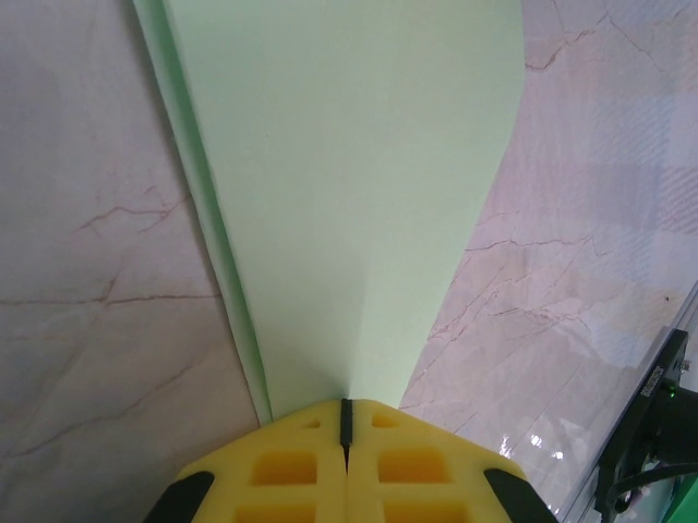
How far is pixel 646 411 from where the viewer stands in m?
0.324

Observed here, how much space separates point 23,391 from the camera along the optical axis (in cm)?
5.3

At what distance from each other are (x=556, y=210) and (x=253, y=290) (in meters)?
0.126

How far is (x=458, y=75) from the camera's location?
0.100 metres

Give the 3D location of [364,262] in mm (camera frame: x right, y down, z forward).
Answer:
(5, 0, 91)

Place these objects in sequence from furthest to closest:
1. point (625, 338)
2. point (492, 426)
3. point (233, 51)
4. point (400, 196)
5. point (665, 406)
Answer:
point (665, 406) → point (625, 338) → point (492, 426) → point (400, 196) → point (233, 51)

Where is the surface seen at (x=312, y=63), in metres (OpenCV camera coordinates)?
(-0.005, -0.034, 0.073)

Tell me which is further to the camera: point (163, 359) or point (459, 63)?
point (459, 63)

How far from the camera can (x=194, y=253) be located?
65 millimetres

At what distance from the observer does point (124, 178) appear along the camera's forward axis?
0.056 metres

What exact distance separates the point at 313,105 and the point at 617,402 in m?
0.318

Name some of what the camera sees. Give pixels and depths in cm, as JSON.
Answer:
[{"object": "paper", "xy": [338, 163], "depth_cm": 8.1}, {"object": "black bracket", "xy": [649, 435], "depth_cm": 33.2}]

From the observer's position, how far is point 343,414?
81mm

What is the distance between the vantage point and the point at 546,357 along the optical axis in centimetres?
17.9

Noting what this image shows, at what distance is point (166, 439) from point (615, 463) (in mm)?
324

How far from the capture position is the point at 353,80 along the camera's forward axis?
7.9cm

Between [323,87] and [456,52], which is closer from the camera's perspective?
[323,87]

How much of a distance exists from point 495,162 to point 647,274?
8.87 inches
